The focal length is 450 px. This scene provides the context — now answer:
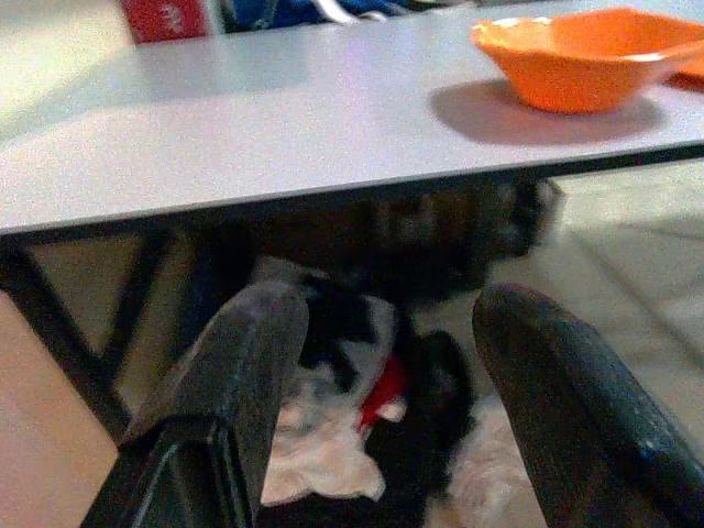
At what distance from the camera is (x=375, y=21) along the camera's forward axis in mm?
838

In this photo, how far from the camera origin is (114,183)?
31.8 centimetres

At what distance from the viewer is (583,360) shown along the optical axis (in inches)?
2.65

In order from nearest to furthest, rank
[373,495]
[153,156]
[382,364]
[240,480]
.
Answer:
[240,480]
[153,156]
[373,495]
[382,364]

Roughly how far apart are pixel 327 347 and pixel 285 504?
24.3 centimetres

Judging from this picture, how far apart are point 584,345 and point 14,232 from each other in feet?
1.07

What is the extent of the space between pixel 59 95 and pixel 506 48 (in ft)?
1.74

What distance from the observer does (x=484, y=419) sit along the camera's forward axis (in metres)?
0.86

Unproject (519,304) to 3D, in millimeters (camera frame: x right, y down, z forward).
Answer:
(31, 7, 86)

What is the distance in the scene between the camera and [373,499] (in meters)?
0.67

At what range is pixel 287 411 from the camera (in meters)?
0.67

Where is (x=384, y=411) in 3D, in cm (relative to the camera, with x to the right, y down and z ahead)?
(4.3, 24.6, 75.7)

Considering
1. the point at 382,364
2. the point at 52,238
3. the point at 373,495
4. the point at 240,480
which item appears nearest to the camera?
the point at 240,480

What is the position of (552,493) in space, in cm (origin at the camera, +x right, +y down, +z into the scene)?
(3.1, 3.7, 7.3)

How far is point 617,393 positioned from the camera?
0.203ft

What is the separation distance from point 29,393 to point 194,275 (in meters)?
0.41

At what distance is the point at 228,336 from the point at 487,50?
0.38 m

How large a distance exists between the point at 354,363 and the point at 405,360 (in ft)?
0.40

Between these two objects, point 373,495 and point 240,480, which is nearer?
point 240,480

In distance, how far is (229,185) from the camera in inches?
11.81

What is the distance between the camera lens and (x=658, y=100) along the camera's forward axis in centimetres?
38.9

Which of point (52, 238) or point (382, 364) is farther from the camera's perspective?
point (382, 364)
